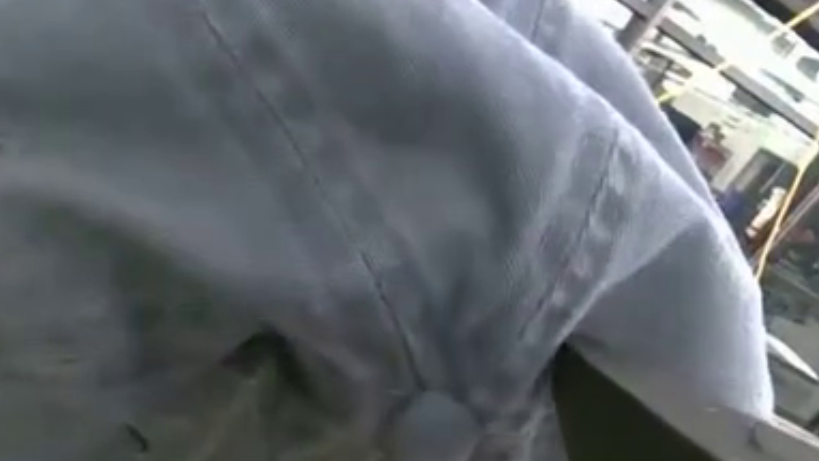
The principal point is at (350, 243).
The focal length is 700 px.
Q1. I'm trying to figure out where the top button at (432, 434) is compared to the tips of the gripper fingers. Can you give me x, y, z in cm? The axes follow the camera: x right, y down, z forward.
A1. (-0.1, 0.7, -1.6)

